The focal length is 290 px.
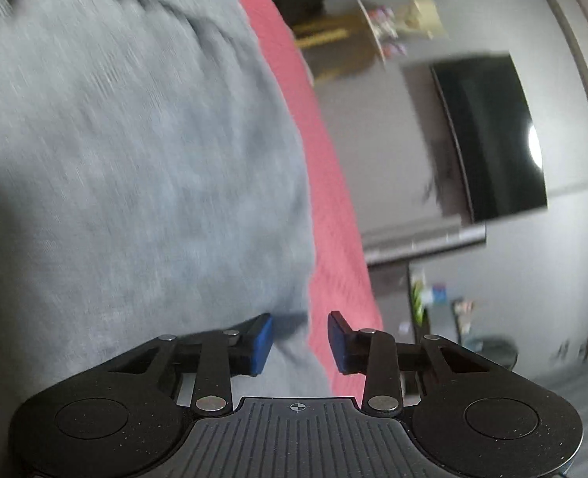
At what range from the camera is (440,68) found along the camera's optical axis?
4.246 feet

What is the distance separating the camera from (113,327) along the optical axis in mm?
77

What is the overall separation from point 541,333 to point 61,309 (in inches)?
97.70

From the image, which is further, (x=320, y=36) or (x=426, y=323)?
(x=426, y=323)

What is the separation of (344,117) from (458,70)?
2.515 ft

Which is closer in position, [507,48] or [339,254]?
[339,254]

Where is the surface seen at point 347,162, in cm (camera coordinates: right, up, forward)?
(32.3, 47.0, 170.8)

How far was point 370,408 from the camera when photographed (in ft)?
0.188

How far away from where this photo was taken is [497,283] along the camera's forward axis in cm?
152.3

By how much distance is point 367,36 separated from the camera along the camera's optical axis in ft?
4.456

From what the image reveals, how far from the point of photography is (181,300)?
105mm

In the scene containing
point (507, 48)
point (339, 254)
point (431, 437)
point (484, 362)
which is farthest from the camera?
point (507, 48)

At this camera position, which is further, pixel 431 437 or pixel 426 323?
pixel 426 323

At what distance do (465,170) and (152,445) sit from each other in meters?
1.764

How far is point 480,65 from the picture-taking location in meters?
1.208

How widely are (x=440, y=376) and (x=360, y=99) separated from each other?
1.778 m

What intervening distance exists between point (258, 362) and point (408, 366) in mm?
52

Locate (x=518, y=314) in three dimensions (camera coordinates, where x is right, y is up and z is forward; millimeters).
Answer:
(1559, -506, 1518)

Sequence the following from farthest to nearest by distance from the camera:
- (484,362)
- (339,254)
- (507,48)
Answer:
(507,48)
(339,254)
(484,362)

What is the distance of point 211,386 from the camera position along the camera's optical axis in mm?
65

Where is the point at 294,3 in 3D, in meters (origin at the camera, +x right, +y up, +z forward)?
(-0.006, 1.296, 1.204)

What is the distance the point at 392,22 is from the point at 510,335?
83.63 inches

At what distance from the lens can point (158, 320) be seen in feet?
0.305
